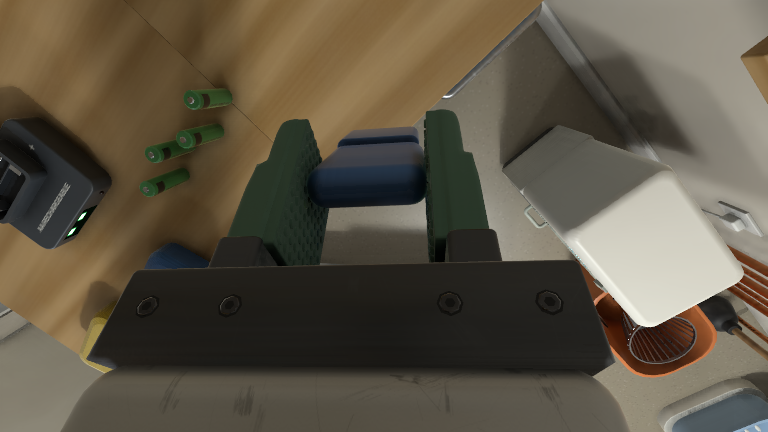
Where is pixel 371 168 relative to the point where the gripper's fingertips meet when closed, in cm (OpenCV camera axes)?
(0.0, 0.8, -2.4)

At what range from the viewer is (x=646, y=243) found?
0.648 meters

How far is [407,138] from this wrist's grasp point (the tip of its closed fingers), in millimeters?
21

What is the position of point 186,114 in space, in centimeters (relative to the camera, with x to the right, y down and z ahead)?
(-17.9, -9.2, 30.5)

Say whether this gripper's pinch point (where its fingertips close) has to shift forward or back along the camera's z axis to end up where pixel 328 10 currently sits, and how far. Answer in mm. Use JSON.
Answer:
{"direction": "forward", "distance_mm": 135}

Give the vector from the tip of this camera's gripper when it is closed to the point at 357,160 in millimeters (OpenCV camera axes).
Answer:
(-5, 4, -15)

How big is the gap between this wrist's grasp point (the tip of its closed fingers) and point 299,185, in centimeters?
3.7

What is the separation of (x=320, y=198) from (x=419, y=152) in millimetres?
42

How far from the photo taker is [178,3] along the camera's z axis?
271 millimetres

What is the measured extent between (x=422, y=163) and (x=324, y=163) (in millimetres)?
33

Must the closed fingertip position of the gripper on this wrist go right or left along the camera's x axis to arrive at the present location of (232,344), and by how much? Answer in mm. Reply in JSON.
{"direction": "left", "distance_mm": 24}

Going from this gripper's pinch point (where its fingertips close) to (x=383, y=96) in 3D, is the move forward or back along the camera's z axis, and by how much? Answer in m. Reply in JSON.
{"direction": "forward", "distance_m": 0.155}

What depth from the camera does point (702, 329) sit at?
3.546 ft

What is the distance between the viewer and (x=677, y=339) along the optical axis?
1.117m

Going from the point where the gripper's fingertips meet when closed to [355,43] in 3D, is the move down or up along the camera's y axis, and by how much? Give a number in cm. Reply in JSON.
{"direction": "up", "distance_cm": 11.6}

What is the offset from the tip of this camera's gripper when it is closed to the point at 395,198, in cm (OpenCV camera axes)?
(0.8, 1.8, -2.4)

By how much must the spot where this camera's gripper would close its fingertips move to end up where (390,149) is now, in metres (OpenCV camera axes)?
(0.007, -0.002, -0.001)

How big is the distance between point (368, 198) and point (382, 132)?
0.193ft

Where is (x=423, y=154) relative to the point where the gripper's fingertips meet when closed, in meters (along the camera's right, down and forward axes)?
(0.020, -0.001, 0.002)

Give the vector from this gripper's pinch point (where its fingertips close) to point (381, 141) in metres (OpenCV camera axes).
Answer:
(0.003, -0.009, 0.014)
